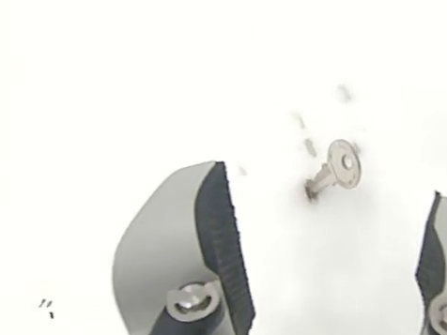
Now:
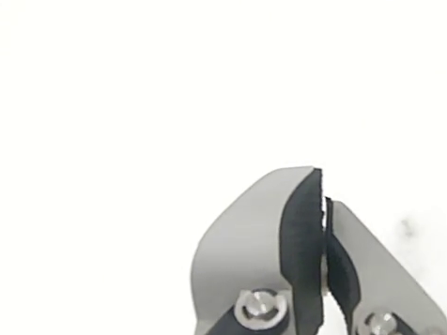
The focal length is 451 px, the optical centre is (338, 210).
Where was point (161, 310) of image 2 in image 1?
[88, 204]
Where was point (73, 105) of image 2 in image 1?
out of view
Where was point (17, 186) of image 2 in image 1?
out of view
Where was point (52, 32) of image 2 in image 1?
out of view
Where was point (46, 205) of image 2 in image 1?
out of view
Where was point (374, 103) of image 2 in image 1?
out of view
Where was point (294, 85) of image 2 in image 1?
out of view
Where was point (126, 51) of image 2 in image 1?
out of view
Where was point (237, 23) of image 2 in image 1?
out of view
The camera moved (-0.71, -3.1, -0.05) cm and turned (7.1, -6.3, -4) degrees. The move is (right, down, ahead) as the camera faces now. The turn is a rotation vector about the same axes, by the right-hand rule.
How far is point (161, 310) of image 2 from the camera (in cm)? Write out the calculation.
Same point in image 1: (88, 204)
Lens distortion: small
Without the rotation = (88, 204) rotated by (-7.1, 6.3, 4) degrees = (148, 244)
Shift in y = 244 - 310 = -66 px
Pixels from centre = 244 - 210 = 34 px
Depth = (focal length * move down - pixels from centre * move ahead) / shift = (451 * (-3.1) - 34 * (-0.05)) / (-66) = (-1398.1 - (-1.7)) / (-66) = -1396.4 / (-66) = 21.2 cm
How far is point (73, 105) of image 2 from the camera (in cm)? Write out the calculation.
Same point in image 1: out of view, so can't triangulate
Depth ~ 25.5 cm
